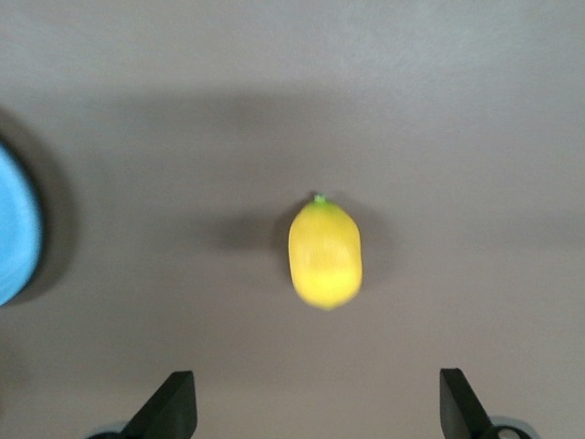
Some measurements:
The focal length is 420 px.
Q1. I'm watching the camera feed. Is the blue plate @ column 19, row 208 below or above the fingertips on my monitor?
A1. above

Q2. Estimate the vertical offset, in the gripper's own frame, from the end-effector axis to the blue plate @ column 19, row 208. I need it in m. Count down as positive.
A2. -0.051

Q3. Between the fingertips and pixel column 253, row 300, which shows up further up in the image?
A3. pixel column 253, row 300

